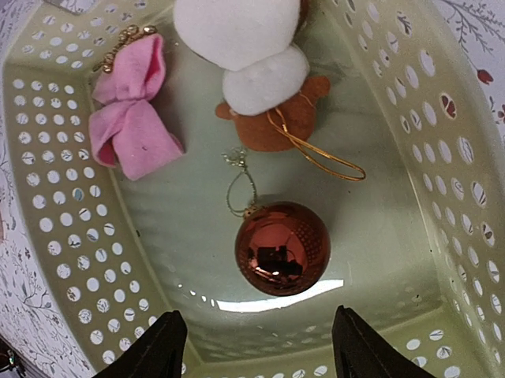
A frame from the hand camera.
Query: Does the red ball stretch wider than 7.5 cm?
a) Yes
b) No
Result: b
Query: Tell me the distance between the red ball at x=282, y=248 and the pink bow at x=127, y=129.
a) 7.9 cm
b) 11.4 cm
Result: b
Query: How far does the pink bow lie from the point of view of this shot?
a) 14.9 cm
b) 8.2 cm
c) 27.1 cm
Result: a
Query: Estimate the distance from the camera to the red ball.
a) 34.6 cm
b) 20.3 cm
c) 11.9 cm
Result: c
